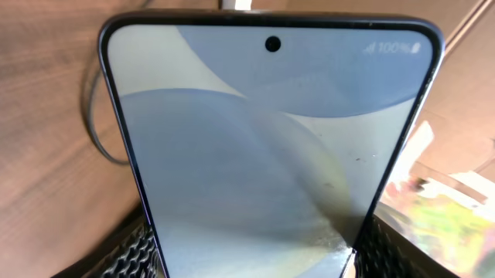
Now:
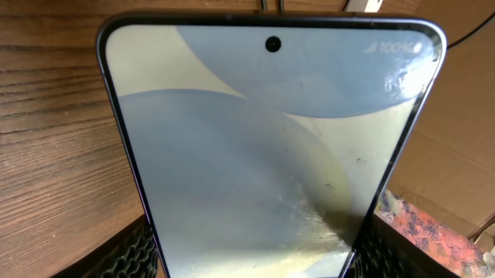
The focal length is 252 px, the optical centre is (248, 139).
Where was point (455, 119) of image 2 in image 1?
hidden
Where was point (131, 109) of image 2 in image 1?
moved
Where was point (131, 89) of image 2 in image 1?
moved
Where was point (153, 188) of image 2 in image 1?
moved
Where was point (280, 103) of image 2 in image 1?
moved
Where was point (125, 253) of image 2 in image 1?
on the gripper
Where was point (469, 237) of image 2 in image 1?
hidden
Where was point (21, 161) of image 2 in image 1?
out of view
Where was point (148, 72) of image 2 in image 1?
moved
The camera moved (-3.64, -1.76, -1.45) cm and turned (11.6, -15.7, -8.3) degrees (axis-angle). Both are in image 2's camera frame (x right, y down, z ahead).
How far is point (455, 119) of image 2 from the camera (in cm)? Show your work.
Match in image 1: hidden, so can't triangulate
Depth ~ 66.3 cm
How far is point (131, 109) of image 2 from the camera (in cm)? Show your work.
Match in image 1: it moved, so can't triangulate
Depth ~ 6.3 cm
